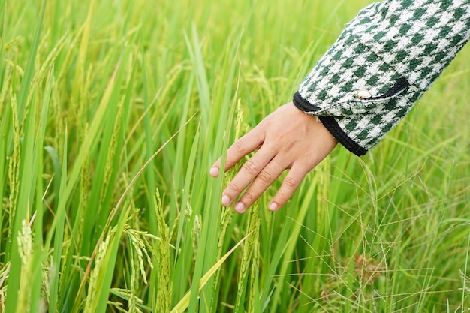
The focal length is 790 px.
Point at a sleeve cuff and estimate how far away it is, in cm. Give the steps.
Pixel: (331, 127)
Edge pixels: (293, 94), (363, 154)
Apparent size = √((363 - 293)² + (154 - 94)²) = 92 px
Physical size ≈ 12.5 cm
Distance = focal length × physical size / apparent size = 790 × 12.5 / 92 = 107.3 cm
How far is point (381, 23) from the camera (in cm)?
105.6
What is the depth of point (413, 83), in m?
1.051
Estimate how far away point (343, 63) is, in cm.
106.7
